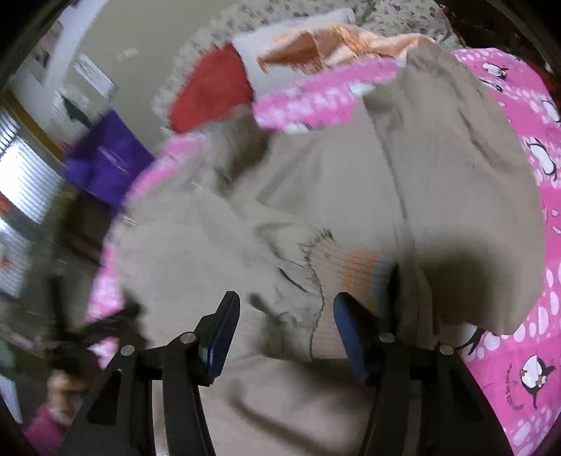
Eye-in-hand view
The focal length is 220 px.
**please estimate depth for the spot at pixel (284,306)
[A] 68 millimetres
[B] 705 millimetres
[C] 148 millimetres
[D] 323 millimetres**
[C]

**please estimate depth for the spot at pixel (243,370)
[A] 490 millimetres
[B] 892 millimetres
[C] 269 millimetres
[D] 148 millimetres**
[D]

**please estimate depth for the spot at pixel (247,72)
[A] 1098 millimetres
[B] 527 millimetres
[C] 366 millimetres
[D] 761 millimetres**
[B]

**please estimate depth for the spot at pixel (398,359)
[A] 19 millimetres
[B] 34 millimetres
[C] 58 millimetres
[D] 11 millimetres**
[C]

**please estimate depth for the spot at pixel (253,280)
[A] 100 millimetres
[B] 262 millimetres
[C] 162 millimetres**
[C]

